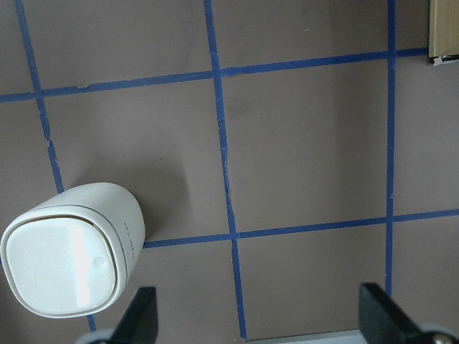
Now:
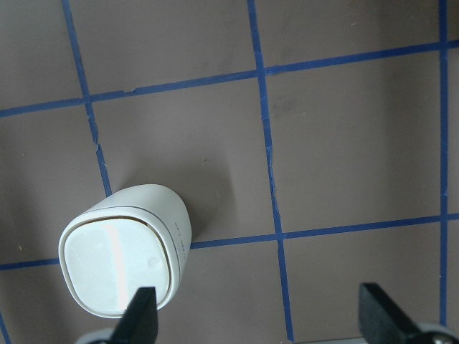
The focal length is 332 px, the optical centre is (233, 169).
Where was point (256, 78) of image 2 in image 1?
[212, 79]
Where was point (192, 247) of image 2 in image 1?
[145, 246]
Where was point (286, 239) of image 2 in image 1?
[240, 239]
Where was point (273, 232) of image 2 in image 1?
[227, 232]
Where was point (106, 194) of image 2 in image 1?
[58, 192]
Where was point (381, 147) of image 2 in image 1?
[332, 151]
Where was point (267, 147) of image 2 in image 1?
[222, 148]
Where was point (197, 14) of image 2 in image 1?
[153, 12]
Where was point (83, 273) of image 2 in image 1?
[26, 273]
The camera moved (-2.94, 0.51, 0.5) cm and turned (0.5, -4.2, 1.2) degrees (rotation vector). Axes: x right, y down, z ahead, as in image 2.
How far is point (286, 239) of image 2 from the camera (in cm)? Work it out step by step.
Match in image 1: (240, 239)
Lens distortion: small
Corrected for the turn = (240, 239) rotated by (-0.5, 4.2, -1.2) degrees = (266, 242)
Shift in x = 266 − 286 = -20 px
Pixels from centre = 266 − 233 = 33 px
Depth = (focal length × move right − pixels from centre × move ahead) ÷ shift = (332 × (-2.94) − 33 × 0.5) ÷ (-20) = (-976.08 − 16.5) ÷ (-20) = -992.58 ÷ (-20) = 49.6 cm
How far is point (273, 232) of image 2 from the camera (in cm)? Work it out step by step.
Match in image 1: (227, 232)
Lens distortion: small
Corrected for the turn = (227, 232) rotated by (-0.5, 4.2, -1.2) degrees = (253, 235)
Shift in x = 253 − 273 = -20 px
Pixels from centre = 253 − 233 = 20 px
Depth = (focal length × move right − pixels from centre × move ahead) ÷ shift = (332 × (-2.94) − 20 × 0.5) ÷ (-20) = (-976.08 − 10) ÷ (-20) = -986.08 ÷ (-20) = 49.3 cm
